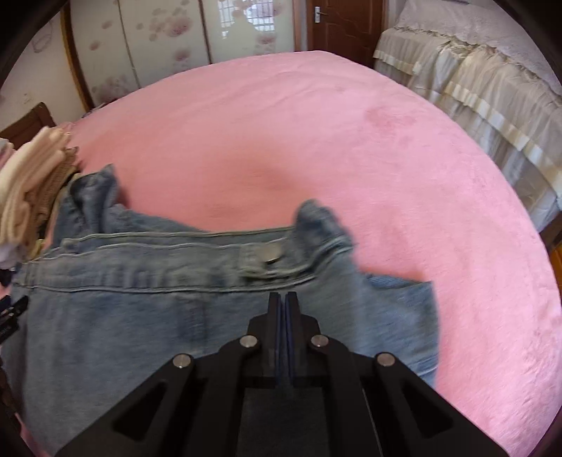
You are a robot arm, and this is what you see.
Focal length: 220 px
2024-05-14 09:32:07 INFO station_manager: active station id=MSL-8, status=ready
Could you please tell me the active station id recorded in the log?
MSL-8

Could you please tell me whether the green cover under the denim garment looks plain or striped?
The cover is pink, and looks plain.

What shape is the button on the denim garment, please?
The button is round.

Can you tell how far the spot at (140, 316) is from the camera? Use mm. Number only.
116

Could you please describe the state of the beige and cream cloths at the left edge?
They are folded and stacked in a pile.

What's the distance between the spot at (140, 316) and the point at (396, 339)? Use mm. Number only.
164

